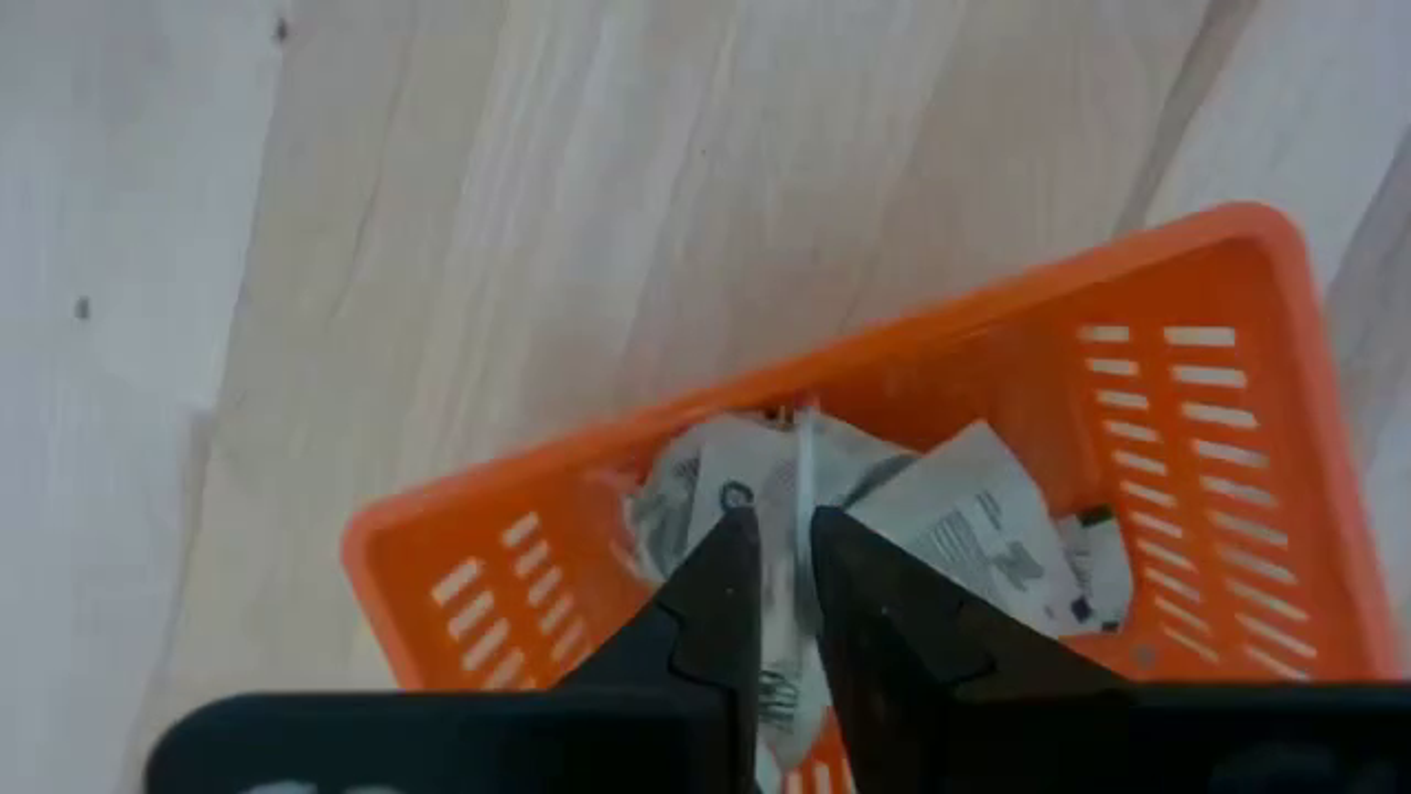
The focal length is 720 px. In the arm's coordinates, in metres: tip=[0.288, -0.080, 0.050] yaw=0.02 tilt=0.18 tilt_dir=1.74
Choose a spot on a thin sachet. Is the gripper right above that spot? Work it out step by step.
Thin sachet: at (796, 477)
Spot straight below the gripper: (766, 466)
Error right in the picture ≈ 0.006 m
Error up in the picture ≈ -0.001 m
Picture right, in the arm's axes = (cos(yaw), sin(yaw)) = (cos(0.02), sin(0.02)) = (1.000, 0.020)
Picture up, in the arm's axes = (-sin(yaw), cos(yaw)) = (-0.020, 1.000)
Move = error right · picture right + error up · picture up = 0.006 · (1.000, 0.020) + (-0.001) · (-0.020, 1.000) = (0.006, -0.001) m
Target = tip + move = (0.288, -0.080) + (0.006, -0.001) = (0.294, -0.081) m
Length of the move = √(0.006² + (-0.001)²) = 0.006 m
Lined up (within 0.02 m)? 0.006 < 0.02, so yes
